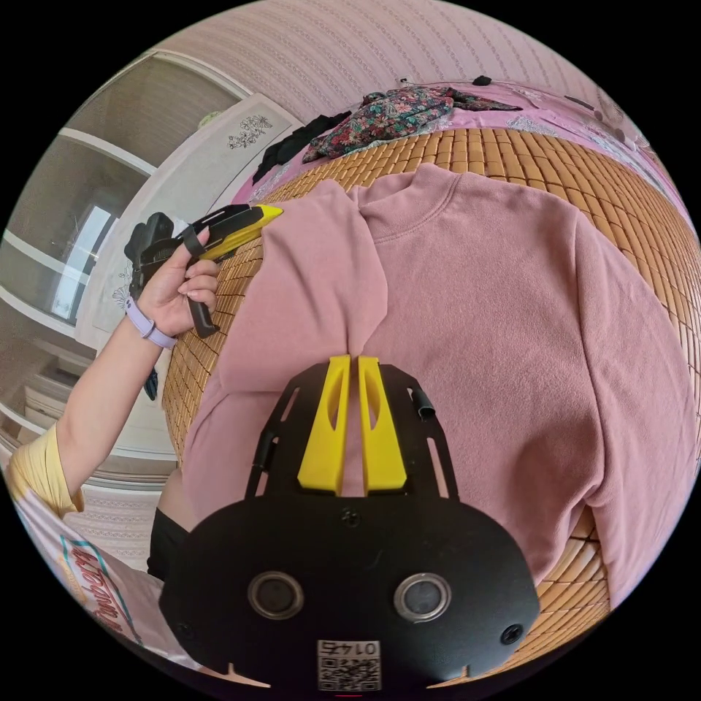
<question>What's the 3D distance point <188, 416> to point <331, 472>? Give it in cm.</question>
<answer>I'd say 53.6 centimeters.</answer>
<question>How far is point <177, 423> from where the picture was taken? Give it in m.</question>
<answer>I'd say 0.452 meters.</answer>
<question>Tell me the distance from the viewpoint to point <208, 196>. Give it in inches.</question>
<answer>The camera is 34.1 inches from point <208, 196>.</answer>
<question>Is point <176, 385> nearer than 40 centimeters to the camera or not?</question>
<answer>no</answer>
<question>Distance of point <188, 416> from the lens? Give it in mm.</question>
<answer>The camera is 404 millimeters from point <188, 416>.</answer>
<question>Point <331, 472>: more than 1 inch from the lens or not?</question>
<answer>yes</answer>
